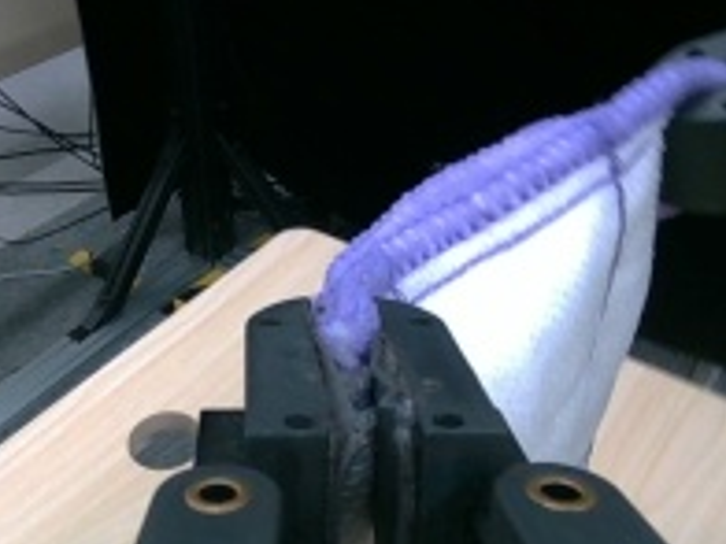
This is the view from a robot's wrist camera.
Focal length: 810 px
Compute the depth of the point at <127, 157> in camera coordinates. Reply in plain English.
The point at <127, 157> lies at roughly 151.6 cm from the camera.
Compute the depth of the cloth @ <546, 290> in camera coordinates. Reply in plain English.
The cloth @ <546, 290> lies at roughly 11.8 cm from the camera.
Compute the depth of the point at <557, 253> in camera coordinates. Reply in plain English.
The point at <557, 253> lies at roughly 12.0 cm from the camera.
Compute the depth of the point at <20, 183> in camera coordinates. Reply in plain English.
The point at <20, 183> lies at roughly 189.1 cm from the camera.
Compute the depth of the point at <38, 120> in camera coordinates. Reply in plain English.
The point at <38, 120> lies at roughly 204.9 cm from the camera.
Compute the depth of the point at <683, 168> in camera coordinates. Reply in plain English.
The point at <683, 168> lies at roughly 14.8 cm from the camera.
